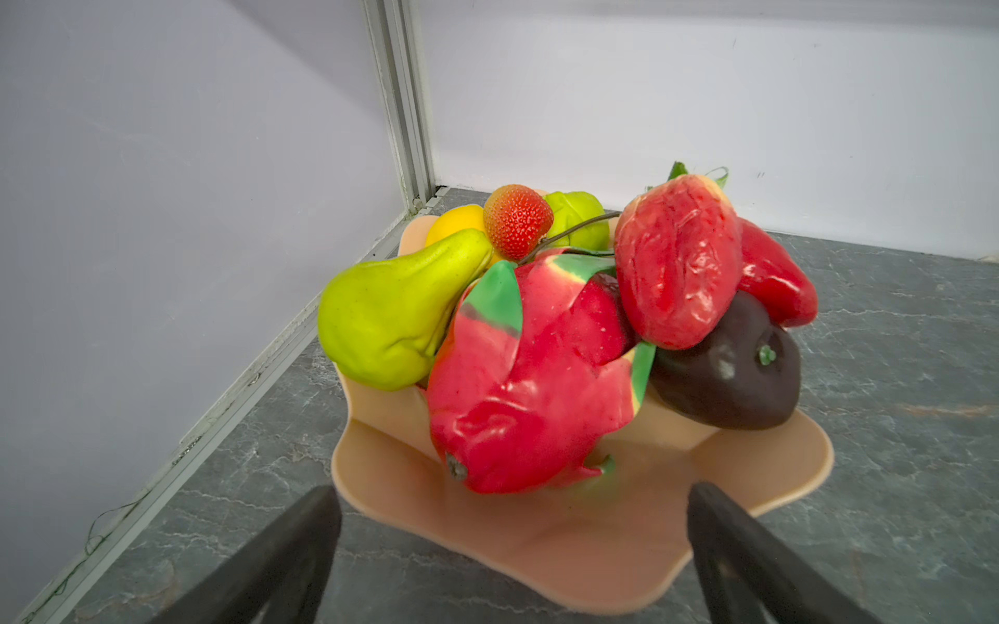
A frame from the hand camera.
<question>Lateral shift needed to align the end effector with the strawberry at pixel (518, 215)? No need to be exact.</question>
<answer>10 mm to the right</answer>
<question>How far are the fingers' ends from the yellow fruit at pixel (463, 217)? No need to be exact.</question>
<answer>about 166 mm</answer>
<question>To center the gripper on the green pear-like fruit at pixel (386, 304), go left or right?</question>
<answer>left</answer>
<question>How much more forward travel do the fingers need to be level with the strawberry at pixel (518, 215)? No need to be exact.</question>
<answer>about 135 mm</answer>
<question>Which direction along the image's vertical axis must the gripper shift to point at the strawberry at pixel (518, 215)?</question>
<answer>up</answer>
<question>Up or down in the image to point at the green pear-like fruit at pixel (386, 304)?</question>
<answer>up</answer>
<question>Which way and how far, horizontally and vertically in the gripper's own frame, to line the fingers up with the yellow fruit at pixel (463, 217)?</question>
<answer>23 mm to the left and 36 mm up</answer>
